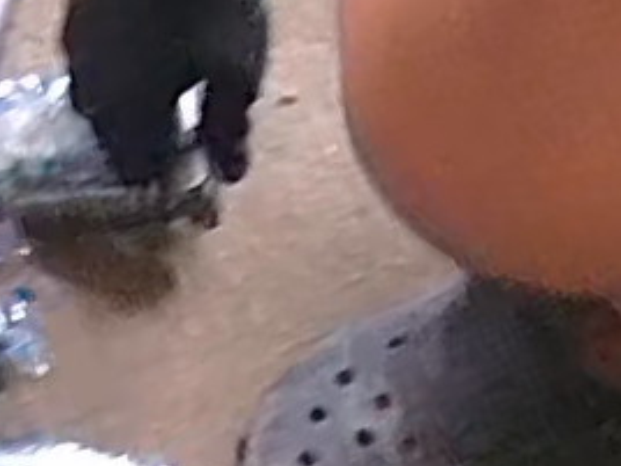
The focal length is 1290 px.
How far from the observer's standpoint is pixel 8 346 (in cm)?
58.3

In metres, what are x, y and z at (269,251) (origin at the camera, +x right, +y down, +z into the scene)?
(-0.021, 0.009, 0.633)

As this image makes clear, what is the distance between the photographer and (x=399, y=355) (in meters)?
0.55

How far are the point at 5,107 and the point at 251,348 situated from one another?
0.18 metres

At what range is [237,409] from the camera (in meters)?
0.58

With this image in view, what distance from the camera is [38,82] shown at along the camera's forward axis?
666 millimetres

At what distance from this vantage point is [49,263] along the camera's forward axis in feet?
2.01

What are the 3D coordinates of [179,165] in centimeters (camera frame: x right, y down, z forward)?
(-6.1, -3.1, 59.9)

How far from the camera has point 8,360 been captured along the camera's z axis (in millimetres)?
580

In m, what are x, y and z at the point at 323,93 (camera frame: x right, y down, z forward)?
(0.006, -0.074, 0.690)

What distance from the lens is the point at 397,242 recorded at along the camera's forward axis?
63.2cm

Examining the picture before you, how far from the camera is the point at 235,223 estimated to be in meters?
0.64

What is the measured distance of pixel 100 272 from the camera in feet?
2.02
